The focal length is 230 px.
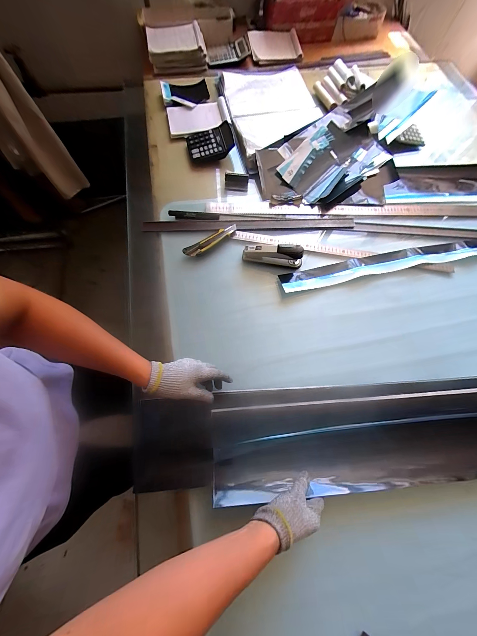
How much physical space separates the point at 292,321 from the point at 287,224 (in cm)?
28.2

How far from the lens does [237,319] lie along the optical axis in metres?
0.56

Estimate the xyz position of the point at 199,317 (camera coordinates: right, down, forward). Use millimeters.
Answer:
(-94, 0, 561)

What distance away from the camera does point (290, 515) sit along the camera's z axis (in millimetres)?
344

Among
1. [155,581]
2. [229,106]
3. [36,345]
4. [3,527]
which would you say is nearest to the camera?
[3,527]

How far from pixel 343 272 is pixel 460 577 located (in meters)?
0.62

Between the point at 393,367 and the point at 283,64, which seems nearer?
the point at 393,367

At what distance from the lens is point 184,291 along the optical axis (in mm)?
572

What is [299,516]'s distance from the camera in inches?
13.85

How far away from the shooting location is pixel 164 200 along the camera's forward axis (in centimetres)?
71.5

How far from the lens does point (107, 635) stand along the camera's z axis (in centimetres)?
24.0

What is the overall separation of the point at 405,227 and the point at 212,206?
561 millimetres

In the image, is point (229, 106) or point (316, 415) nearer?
point (316, 415)

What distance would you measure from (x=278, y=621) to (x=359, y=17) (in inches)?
80.22

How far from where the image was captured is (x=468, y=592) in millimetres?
402

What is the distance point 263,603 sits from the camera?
417 millimetres

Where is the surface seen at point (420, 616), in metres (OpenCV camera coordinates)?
(0.304, 0.499, 0.386)

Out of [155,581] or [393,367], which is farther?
[393,367]

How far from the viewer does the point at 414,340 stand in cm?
56.6

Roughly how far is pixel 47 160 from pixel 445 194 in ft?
5.14

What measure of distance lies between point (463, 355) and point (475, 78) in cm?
215.4

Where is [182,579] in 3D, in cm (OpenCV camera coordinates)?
(-6.9, 32.4, 28.7)

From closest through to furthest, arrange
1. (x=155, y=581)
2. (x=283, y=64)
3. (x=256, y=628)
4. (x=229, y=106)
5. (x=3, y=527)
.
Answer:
(x=3, y=527) < (x=155, y=581) < (x=256, y=628) < (x=229, y=106) < (x=283, y=64)
